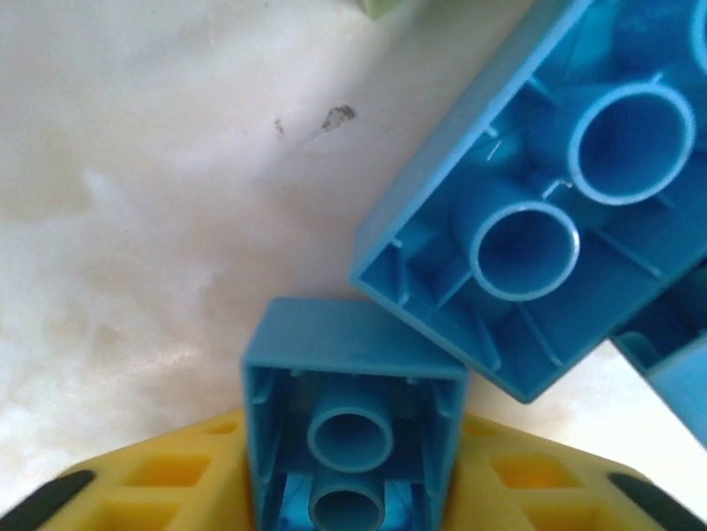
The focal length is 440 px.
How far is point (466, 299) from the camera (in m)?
0.069
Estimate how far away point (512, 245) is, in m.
0.063
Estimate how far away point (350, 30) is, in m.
0.064
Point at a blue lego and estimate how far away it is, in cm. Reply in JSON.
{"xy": [355, 398], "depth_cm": 6.6}
